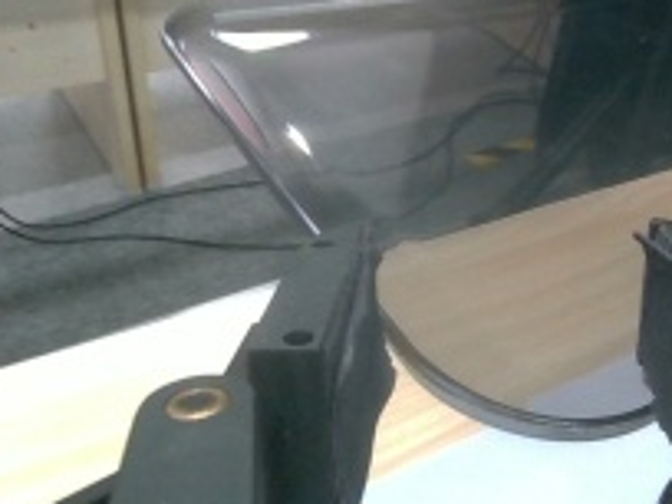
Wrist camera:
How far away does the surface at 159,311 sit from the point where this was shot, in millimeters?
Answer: 1216 millimeters
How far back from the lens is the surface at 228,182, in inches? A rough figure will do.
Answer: 59 inches
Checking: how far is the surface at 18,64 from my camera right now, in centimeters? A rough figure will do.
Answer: 117 centimeters
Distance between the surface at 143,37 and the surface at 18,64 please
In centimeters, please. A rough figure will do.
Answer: 20 centimeters
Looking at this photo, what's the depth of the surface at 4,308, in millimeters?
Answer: 1211 millimeters
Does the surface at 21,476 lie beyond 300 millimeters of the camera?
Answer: No
